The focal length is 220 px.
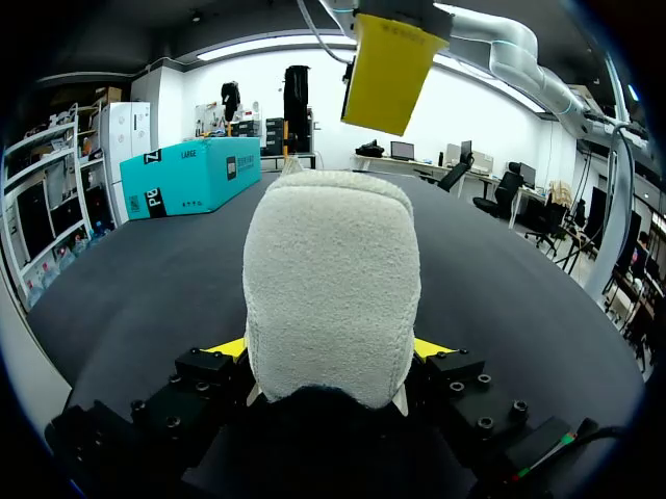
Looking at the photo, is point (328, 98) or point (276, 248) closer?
point (276, 248)

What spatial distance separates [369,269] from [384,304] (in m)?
0.011

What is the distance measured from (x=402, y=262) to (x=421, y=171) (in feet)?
10.096

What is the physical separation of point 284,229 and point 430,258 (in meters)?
0.245

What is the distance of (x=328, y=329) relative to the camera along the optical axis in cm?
6.3

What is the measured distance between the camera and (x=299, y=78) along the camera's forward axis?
170.1 centimetres

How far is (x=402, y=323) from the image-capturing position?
0.210 ft

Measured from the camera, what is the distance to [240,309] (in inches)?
6.84

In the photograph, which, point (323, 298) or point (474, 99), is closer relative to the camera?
point (323, 298)

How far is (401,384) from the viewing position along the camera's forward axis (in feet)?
0.219

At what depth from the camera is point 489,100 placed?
2.322 metres

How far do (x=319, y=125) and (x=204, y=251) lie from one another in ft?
9.901

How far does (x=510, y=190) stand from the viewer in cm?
210.1

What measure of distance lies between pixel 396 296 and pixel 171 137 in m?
3.933

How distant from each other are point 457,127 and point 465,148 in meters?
0.551

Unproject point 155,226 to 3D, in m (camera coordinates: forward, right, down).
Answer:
(0.345, -0.363, -0.060)

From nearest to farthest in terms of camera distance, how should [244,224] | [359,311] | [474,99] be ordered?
[359,311] → [244,224] → [474,99]

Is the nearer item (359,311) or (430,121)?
(359,311)

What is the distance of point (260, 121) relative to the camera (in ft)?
8.114

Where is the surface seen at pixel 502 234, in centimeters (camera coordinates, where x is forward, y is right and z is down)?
(36.8, 36.9, -4.4)

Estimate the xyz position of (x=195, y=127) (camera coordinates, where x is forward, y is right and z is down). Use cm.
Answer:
(260.9, -220.0, -206.7)

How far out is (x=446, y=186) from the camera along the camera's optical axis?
6.684 feet

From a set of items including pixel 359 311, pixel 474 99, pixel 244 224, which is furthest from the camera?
pixel 474 99
